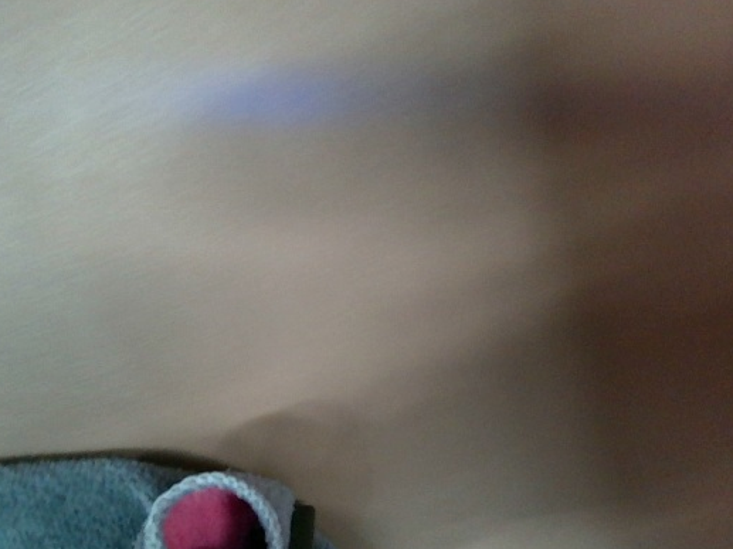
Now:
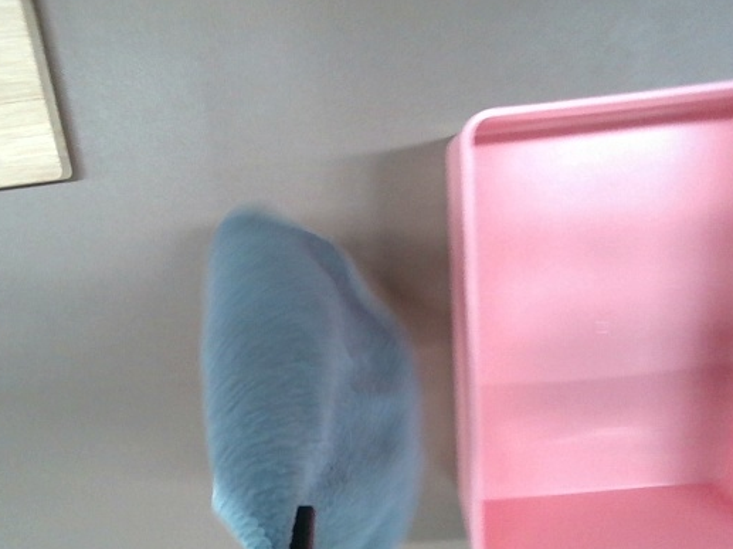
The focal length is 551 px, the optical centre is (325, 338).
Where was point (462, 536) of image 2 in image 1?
out of view
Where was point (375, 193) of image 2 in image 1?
out of view
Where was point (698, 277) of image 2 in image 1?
out of view
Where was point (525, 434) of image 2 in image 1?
out of view
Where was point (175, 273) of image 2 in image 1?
out of view
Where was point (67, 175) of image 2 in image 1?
out of view
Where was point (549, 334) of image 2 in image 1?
out of view
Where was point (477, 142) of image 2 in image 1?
out of view
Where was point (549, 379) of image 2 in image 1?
out of view
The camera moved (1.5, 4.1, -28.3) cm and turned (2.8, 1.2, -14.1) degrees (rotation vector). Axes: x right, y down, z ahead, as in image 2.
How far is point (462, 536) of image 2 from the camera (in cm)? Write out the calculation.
In image 1: out of view, so can't triangulate
Estimated depth: about 49.4 cm
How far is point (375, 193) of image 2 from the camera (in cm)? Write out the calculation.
In image 1: out of view, so can't triangulate
Estimated depth: about 40.2 cm
